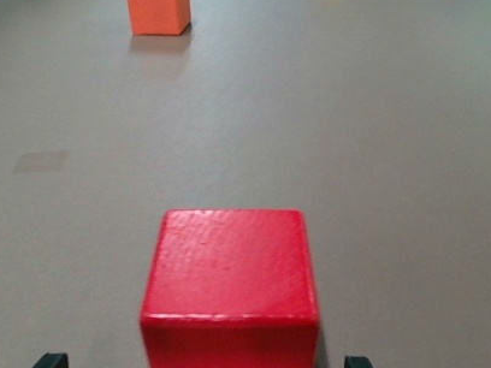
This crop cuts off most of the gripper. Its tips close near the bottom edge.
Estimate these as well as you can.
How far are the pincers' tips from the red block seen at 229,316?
roughly 4.8 centimeters

